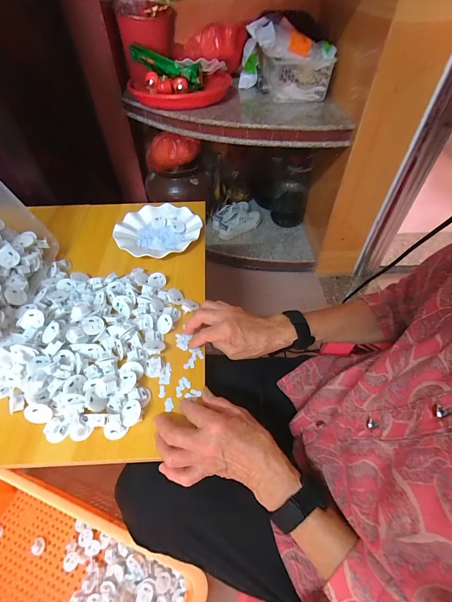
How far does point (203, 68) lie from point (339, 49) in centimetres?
42.9

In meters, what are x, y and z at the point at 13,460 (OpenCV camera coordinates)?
(-0.270, 0.202, 0.364)

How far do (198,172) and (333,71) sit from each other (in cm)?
58.3

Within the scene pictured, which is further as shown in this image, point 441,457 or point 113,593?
point 113,593

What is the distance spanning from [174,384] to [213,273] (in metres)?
0.90

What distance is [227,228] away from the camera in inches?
51.49

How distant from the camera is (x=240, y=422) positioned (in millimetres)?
339

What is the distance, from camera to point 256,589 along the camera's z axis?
0.36 m

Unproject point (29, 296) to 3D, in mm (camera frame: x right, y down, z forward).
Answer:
(-348, -8, 507)

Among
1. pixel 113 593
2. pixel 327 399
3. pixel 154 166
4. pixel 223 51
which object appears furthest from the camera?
pixel 154 166

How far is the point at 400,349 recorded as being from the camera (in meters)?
0.31

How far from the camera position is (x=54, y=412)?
392mm

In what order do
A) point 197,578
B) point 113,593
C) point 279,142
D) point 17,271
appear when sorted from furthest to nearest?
point 279,142
point 113,593
point 17,271
point 197,578

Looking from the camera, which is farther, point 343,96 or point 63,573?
point 343,96

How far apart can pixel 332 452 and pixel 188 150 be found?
113.6 centimetres

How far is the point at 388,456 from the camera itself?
0.27 meters

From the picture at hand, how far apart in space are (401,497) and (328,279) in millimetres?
1087

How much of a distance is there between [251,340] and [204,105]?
889 millimetres

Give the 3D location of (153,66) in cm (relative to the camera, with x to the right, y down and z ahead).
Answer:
(-24.4, -78.7, 96.3)

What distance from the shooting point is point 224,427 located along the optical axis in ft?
1.07

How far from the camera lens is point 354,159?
0.89m

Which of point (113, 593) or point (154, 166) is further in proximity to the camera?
point (154, 166)

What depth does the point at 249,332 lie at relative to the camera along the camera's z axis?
1.345 ft
